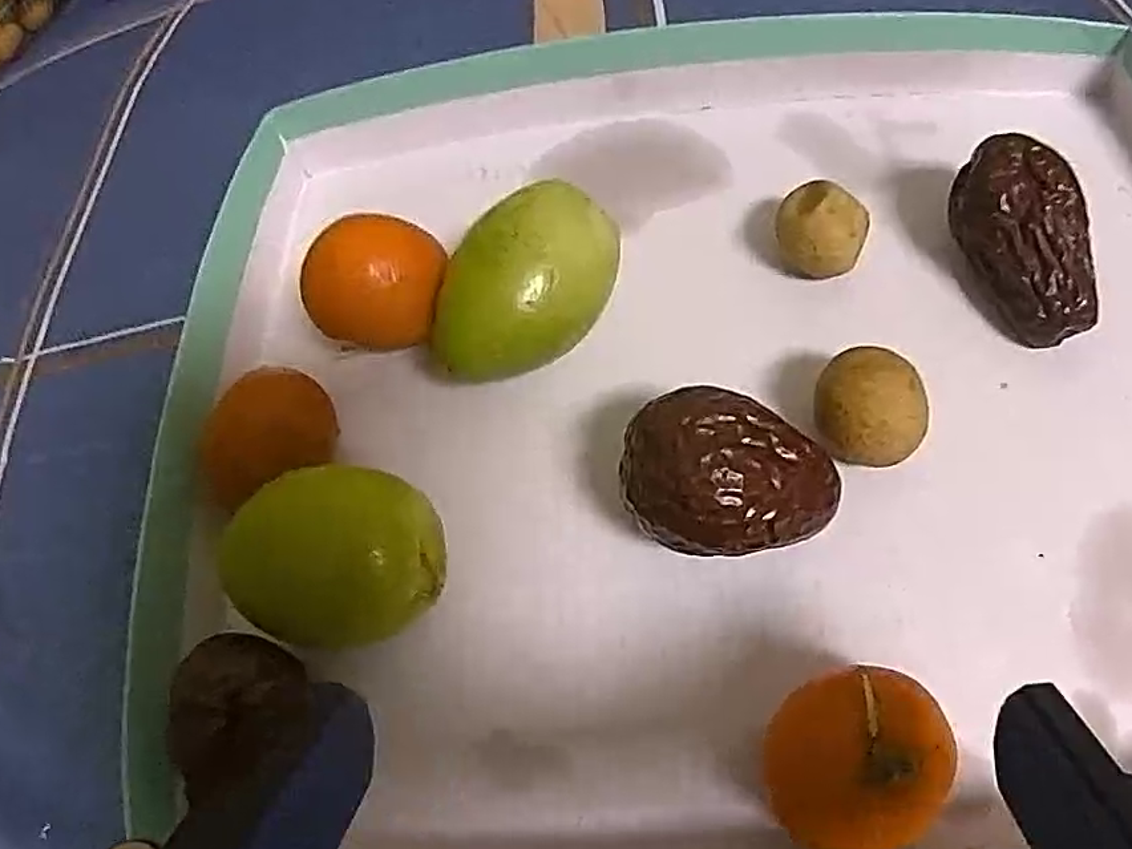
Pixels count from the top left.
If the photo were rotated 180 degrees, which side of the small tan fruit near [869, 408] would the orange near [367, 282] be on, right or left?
right
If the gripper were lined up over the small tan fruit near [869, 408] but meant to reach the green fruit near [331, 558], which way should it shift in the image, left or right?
left
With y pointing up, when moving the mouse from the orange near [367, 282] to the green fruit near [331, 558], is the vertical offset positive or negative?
negative
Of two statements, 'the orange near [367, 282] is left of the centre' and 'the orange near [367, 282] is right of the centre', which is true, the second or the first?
the first
